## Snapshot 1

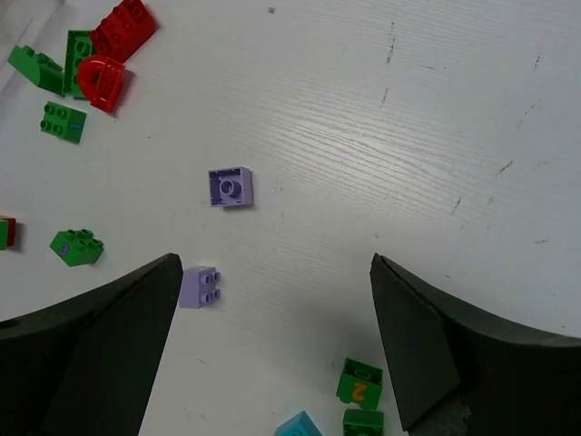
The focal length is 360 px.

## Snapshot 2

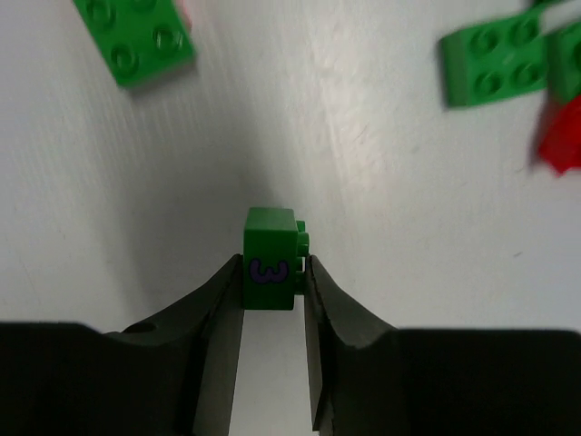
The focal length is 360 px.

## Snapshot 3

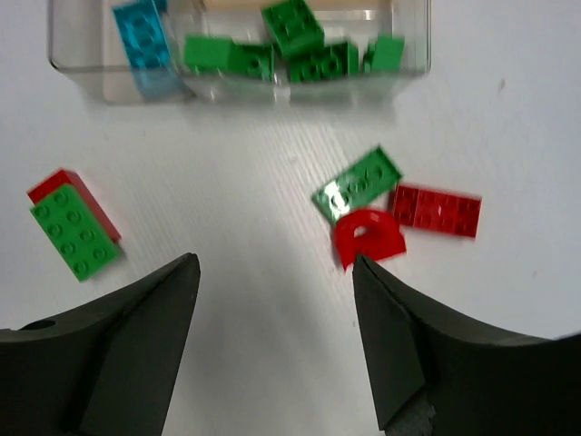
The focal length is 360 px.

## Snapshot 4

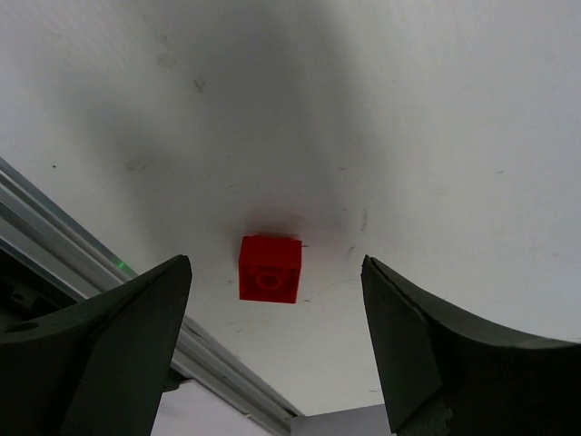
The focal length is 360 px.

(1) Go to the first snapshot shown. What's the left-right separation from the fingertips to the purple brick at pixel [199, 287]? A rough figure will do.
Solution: left 3 inches
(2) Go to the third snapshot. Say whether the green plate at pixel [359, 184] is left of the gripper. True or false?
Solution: false
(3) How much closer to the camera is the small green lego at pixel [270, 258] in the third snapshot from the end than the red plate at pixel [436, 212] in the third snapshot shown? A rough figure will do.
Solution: 5 inches
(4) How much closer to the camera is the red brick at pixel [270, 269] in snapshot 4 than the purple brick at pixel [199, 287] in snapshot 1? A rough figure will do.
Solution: 5 inches
